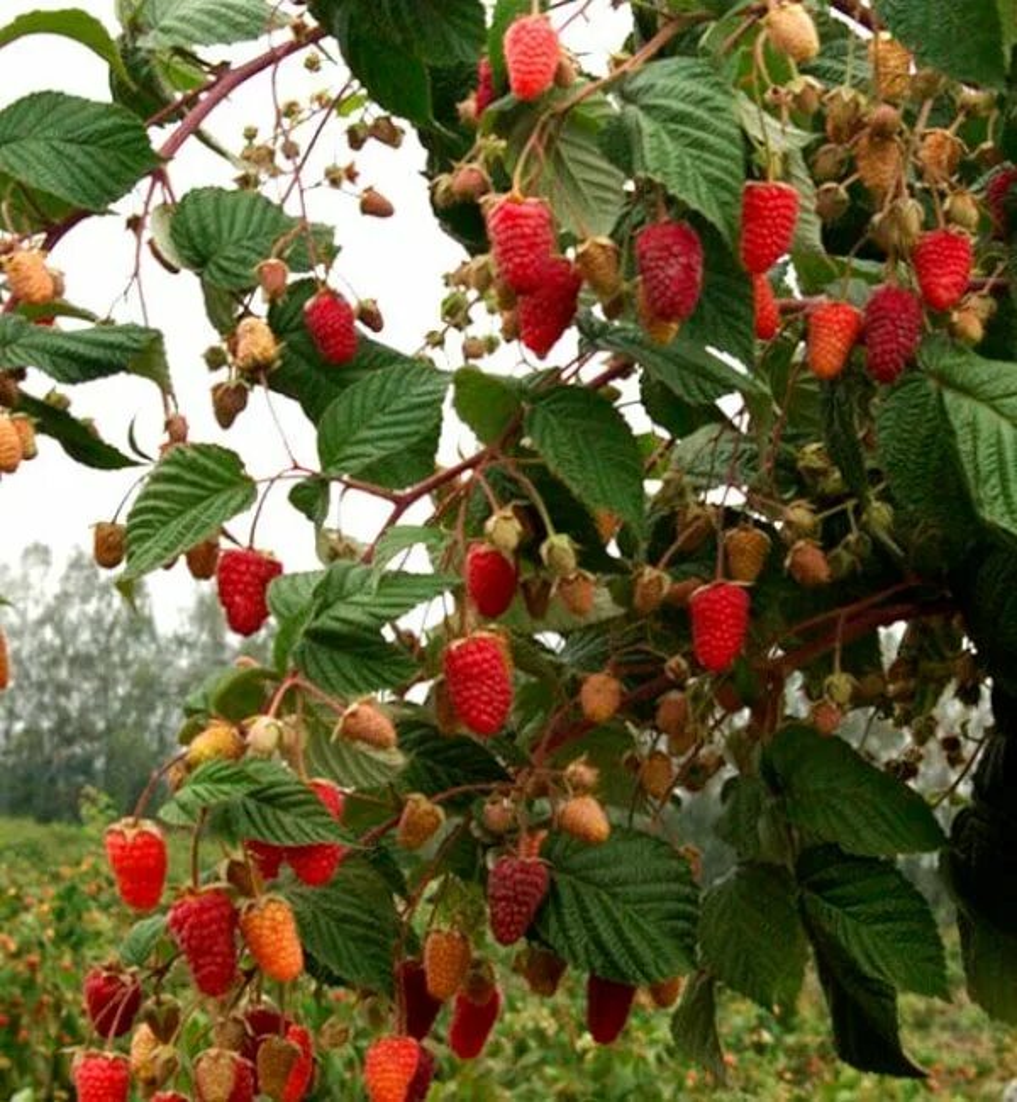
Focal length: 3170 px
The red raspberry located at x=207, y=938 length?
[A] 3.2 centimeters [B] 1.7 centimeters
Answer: A
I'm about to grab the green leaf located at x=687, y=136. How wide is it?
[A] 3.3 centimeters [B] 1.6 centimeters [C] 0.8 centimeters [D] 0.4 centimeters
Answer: A
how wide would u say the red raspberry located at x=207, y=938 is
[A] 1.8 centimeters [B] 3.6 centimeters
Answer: A
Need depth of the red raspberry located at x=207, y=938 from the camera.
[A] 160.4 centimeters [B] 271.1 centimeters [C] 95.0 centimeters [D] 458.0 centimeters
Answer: C
